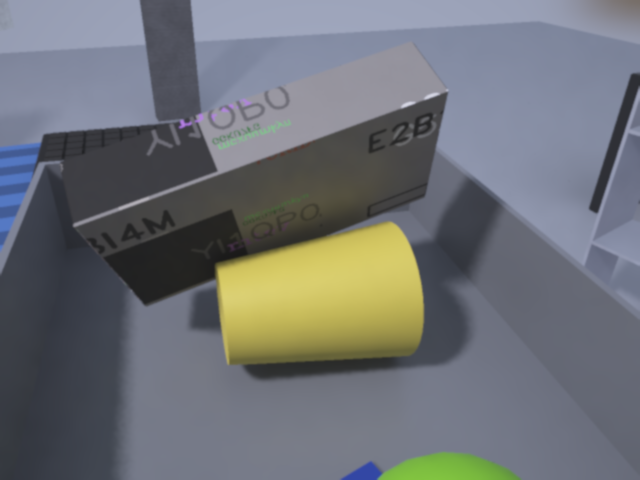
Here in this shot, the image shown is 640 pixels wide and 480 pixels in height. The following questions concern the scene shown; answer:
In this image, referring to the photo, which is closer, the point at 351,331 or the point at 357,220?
the point at 351,331

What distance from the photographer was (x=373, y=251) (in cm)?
28.9

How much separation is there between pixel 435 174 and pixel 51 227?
0.956 ft

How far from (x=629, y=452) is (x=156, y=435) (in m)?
0.237

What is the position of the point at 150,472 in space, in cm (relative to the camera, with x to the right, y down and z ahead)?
(-8.1, 11.1, 25.8)

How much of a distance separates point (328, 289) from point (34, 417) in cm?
16.9

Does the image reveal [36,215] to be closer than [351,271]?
No

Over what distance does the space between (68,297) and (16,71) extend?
368.4cm

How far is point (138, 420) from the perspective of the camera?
28.4 cm

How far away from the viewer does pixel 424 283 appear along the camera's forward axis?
0.396 metres

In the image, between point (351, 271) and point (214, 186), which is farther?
point (351, 271)

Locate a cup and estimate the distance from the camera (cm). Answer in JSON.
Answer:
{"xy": [323, 299], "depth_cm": 27.7}

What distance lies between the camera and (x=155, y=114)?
2.714 metres

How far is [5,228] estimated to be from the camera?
0.456m

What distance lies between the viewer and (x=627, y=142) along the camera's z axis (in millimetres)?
1110

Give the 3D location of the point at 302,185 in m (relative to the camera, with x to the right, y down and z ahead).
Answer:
(-0.009, -0.028, 0.276)

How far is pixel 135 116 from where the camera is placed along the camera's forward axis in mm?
2724

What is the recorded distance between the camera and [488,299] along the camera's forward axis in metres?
0.378
